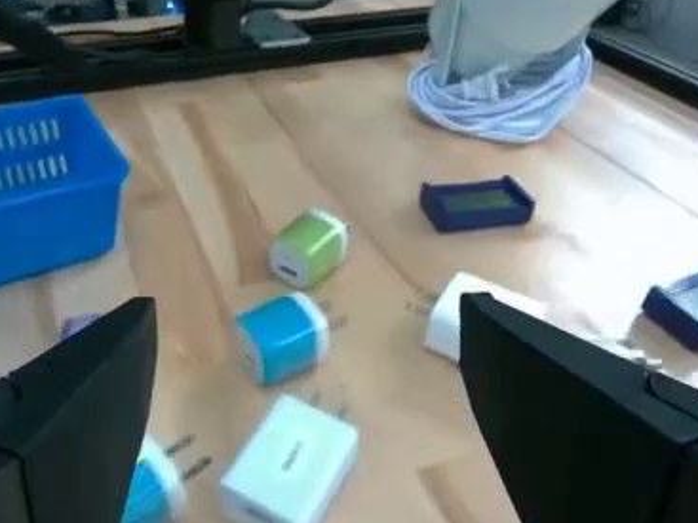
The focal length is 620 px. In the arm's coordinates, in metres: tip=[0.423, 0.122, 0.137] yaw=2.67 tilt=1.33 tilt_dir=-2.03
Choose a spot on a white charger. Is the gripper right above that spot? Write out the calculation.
White charger: pixel (290, 461)
Going straight down, the gripper lands: below the picture
Offset right in the picture ≈ -0.008 m
Offset up in the picture ≈ 0.059 m
Picture right, in the arm's axes = (cos(yaw), sin(yaw)) = (cos(2.67), sin(2.67)) = (-0.891, 0.454)
Picture up, in the arm's axes = (-sin(yaw), cos(yaw)) = (-0.454, -0.891)
Move = offset right · picture right + offset up · picture up = -0.008 · (-0.891, 0.454) + 0.059 · (-0.454, -0.891) = (-0.020, -0.056) m
Goal = tip + move = (0.423, 0.122) + (-0.020, -0.056) = (0.403, 0.066) m
Length of the move = √((-0.020)² + (-0.056)²) = 0.059 m
Lined up (within 0.02 m)? 0.059 ≥ 0.02, so no
